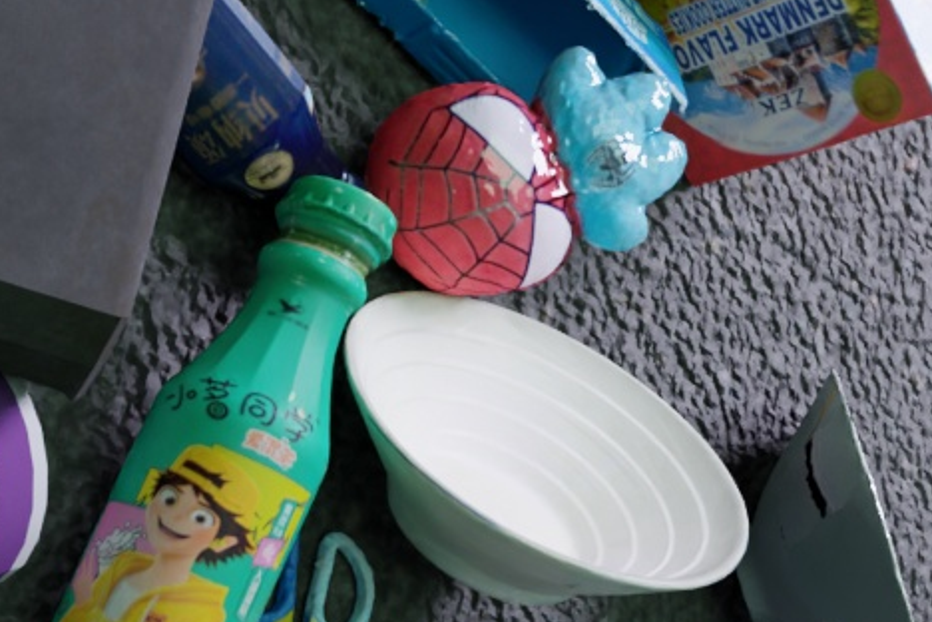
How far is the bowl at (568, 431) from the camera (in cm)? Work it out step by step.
Opposite edges: (342, 346), (746, 550)
Physical span ≈ 18.0 cm
Apparent span = √((746 - 342)² + (550 - 346)²) = 453 px
Focal length ≈ 1830 px
Depth = focal length · physical span / apparent span = 1830 · 18.0 / 453 = 72.7 cm
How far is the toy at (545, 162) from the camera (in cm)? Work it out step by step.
Opposite edges: (366, 186), (684, 92)
Physical span ≈ 13.5 cm
Apparent span = √((684 - 366)² + (186 - 92)²) = 332 px
Depth = focal length · physical span / apparent span = 1830 · 13.5 / 332 = 74.4 cm
